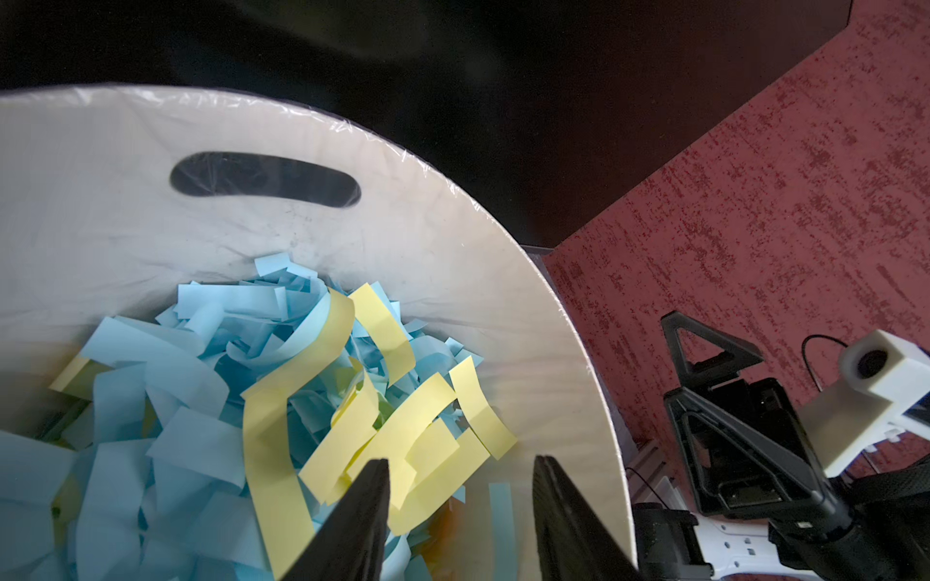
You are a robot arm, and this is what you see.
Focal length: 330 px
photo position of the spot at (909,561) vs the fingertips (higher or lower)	lower
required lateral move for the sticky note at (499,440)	right
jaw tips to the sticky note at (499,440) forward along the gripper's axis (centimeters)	8.9
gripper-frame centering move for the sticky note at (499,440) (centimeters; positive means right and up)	[2.5, -9.6]
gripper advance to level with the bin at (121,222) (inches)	2.9
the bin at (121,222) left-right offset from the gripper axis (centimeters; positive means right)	-14.7
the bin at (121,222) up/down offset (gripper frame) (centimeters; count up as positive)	4.8
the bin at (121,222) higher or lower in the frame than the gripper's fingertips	higher
